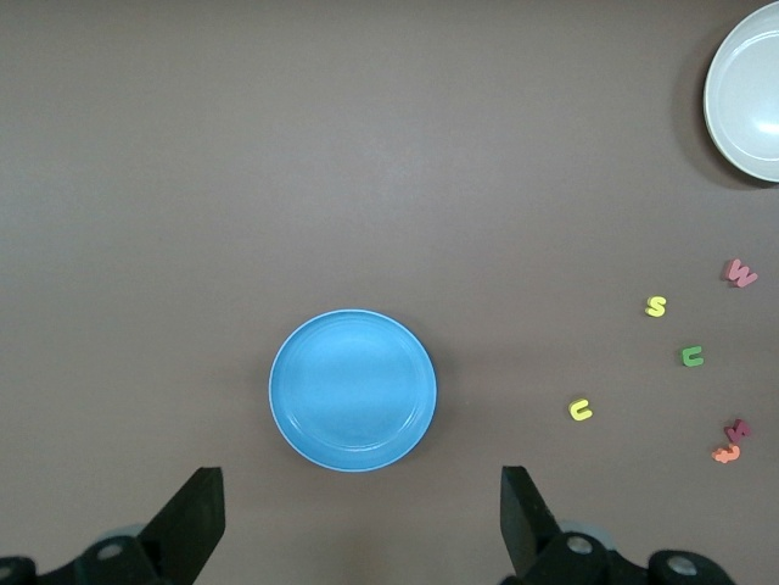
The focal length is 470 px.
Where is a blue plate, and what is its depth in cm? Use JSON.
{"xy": [353, 377], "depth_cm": 57.4}
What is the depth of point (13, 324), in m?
0.572
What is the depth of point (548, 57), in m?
0.537
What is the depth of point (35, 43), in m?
0.537
